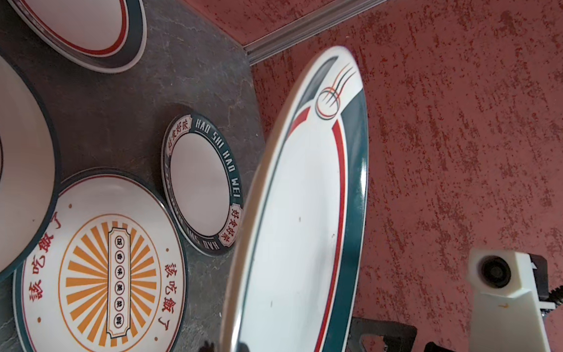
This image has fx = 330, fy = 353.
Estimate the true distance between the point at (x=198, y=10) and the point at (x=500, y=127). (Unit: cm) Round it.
56 cm
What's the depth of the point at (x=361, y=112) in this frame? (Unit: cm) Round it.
20 cm
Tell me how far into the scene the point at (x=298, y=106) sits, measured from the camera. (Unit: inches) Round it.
4 in
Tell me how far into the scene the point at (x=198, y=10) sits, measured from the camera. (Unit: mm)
593 mm
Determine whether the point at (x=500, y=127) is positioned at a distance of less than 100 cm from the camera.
yes
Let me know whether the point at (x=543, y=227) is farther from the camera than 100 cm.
no
